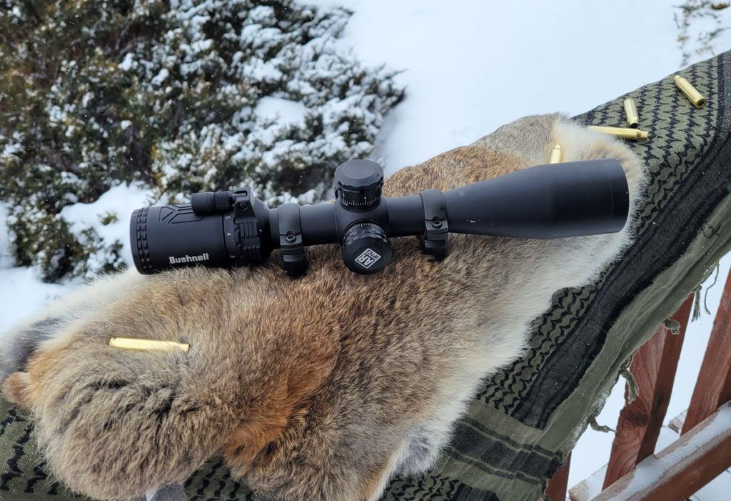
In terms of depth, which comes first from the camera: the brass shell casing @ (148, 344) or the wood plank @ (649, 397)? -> Of the brass shell casing @ (148, 344) and the wood plank @ (649, 397), the shallower in depth is the brass shell casing.
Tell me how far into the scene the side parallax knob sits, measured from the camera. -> The estimated depth of the side parallax knob from the camera is 51.3 cm.
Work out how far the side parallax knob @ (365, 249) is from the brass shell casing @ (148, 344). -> The segment joining the side parallax knob @ (365, 249) and the brass shell casing @ (148, 344) has a length of 14.4 cm.
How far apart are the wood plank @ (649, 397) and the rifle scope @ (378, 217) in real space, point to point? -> distance from the wood plank @ (649, 397) to the rifle scope @ (378, 217) is roughly 41.5 cm
